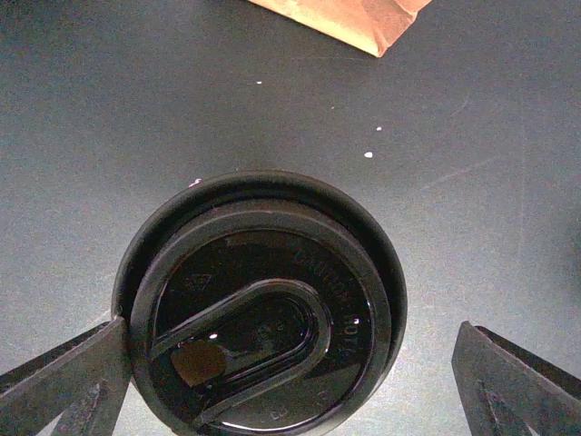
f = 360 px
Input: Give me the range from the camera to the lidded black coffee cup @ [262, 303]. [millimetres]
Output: 99mm
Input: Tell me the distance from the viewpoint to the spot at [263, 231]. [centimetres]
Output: 9.5cm
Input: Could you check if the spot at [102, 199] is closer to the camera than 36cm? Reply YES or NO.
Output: YES
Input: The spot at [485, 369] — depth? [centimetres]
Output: 8.0cm
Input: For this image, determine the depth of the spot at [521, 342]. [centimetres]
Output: 24.1cm
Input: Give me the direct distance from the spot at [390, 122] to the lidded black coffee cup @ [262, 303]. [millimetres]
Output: 166mm
